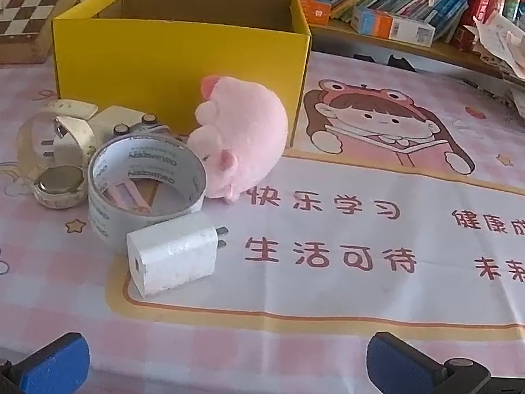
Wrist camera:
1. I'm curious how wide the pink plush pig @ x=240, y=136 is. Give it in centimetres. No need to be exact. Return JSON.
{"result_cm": 7}
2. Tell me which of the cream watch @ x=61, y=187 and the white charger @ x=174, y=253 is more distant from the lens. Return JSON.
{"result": "cream watch"}
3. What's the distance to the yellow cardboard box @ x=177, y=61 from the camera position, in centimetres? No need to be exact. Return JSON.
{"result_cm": 36}
